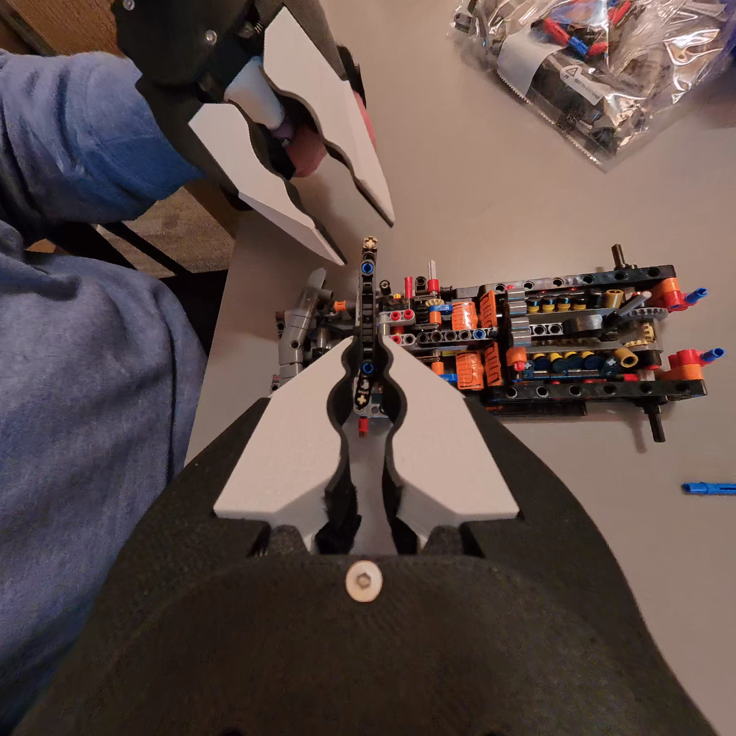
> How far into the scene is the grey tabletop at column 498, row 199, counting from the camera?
23.8 centimeters
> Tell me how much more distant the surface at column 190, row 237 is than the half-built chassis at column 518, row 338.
127.0 centimeters
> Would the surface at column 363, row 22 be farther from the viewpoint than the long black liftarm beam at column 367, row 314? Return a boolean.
True
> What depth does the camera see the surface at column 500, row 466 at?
7.3 centimeters
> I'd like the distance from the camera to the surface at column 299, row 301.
21.1 centimeters
